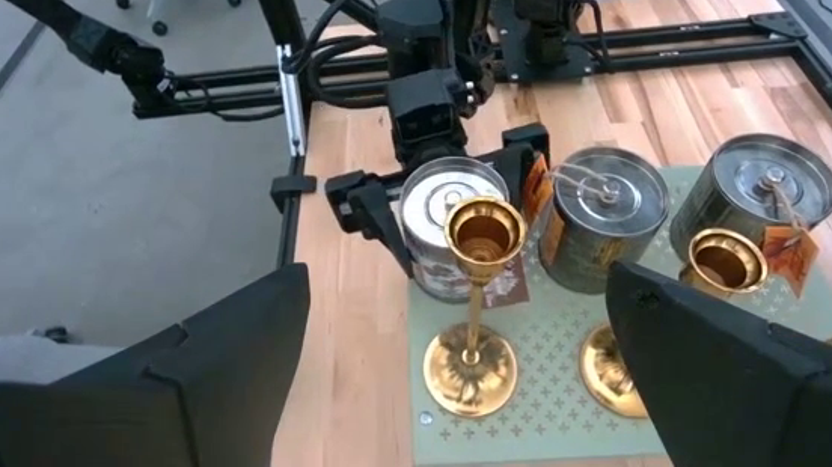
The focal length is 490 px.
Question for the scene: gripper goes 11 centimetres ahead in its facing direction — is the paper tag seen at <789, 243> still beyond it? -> Yes.
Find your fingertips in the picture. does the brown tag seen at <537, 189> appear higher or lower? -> Higher.
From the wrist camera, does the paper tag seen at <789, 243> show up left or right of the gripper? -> Right.
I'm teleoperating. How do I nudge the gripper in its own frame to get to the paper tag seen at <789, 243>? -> Right 22.8 centimetres; down 7.9 centimetres; forward 18.4 centimetres.
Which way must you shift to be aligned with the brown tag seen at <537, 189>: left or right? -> Right.
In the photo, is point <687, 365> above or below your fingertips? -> Below.
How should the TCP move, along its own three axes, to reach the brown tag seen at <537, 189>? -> Right 8.1 centimetres; down 6.6 centimetres; forward 25.1 centimetres.
